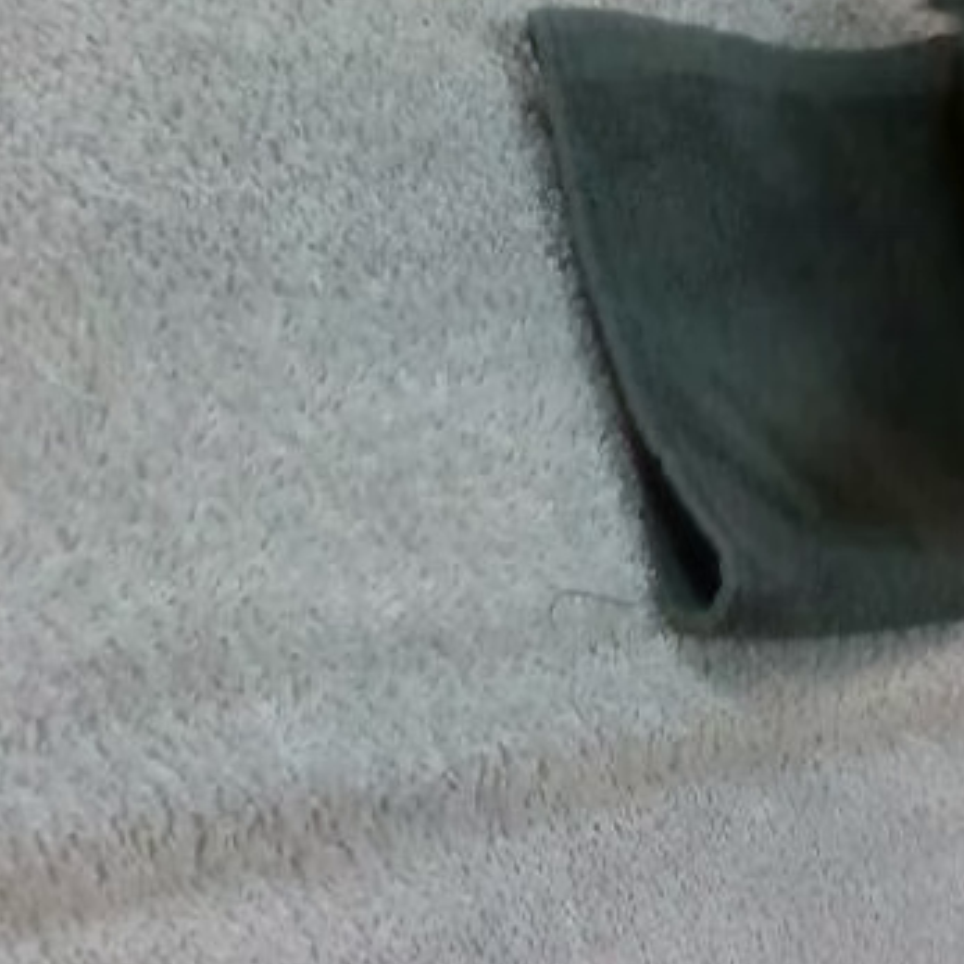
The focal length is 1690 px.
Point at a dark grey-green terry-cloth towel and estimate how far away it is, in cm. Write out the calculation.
Location: (790, 290)
Opposite edges: (750, 40), (893, 626)
Apparent size = sqrt((893 - 750)^2 + (626 - 40)^2) = 603 px
Physical size ≈ 14.5 cm
Distance = focal length * physical size / apparent size = 1690 * 14.5 / 603 = 40.6 cm
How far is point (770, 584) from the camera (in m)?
0.371
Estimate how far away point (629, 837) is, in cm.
33.6
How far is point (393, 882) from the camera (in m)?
0.299
